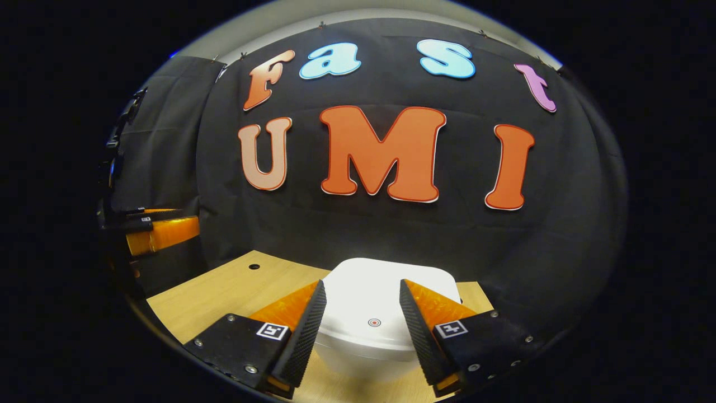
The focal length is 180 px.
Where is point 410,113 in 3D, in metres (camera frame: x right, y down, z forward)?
(0.133, -0.272, 0.394)

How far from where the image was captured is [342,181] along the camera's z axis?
20.23 inches

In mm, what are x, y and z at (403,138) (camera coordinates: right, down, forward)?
(115, -197, 423)

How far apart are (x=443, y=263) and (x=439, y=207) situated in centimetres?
23.9

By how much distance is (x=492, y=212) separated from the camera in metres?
0.434

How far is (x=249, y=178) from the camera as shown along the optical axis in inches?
24.44

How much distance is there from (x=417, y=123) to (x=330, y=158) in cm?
26.6

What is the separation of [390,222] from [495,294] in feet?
1.895

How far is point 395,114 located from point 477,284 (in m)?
0.737

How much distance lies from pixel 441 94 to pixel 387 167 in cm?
28.4

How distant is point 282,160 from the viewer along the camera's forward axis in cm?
54.9

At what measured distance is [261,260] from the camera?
2.303 feet

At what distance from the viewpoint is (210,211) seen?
57.9 centimetres

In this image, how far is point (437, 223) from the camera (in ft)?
1.625

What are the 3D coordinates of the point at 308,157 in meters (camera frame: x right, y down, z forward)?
(-0.157, -0.170, 0.520)

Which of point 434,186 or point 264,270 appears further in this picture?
point 264,270

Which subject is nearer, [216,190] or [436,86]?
[436,86]

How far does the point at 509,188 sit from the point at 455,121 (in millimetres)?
273

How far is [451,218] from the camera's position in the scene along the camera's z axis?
478mm

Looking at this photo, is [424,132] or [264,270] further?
[264,270]

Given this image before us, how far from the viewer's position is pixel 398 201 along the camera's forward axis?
1.630 ft
